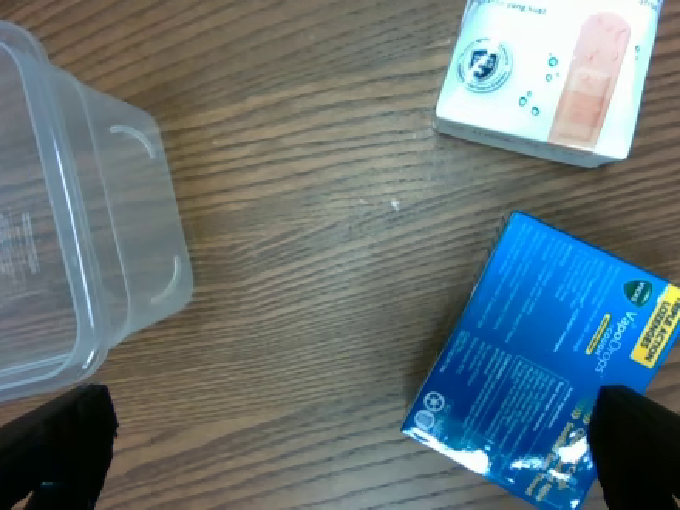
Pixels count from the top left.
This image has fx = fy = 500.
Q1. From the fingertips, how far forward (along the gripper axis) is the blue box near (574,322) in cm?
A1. 10.3 centimetres ahead.

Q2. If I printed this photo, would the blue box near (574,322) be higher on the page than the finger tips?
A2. Yes.

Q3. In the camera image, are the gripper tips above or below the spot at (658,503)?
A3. The gripper tips appear above the spot at (658,503) in the camera image.

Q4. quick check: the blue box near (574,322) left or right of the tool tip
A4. Right!

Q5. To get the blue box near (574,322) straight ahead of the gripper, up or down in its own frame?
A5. Move down.

